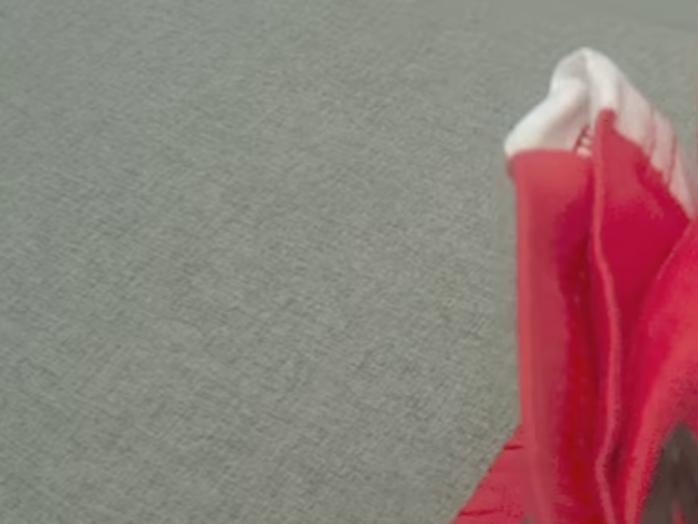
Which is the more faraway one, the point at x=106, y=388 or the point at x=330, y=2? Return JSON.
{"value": "point at x=330, y=2"}
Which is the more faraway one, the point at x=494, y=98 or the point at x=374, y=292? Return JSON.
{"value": "point at x=494, y=98"}
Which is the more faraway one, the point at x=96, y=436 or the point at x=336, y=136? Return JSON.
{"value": "point at x=336, y=136"}
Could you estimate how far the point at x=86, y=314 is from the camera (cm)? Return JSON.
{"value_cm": 28}
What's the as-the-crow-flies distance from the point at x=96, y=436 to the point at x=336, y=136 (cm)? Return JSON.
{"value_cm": 12}
